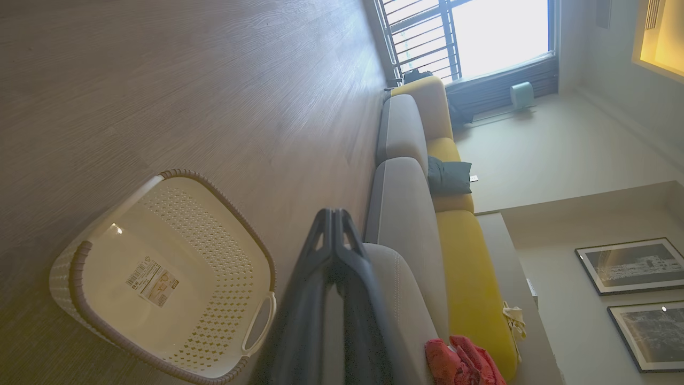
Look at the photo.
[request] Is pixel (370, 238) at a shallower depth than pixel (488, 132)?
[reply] Yes
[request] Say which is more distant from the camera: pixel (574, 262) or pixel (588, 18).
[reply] pixel (588, 18)
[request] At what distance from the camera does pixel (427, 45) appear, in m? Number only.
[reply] 3.38
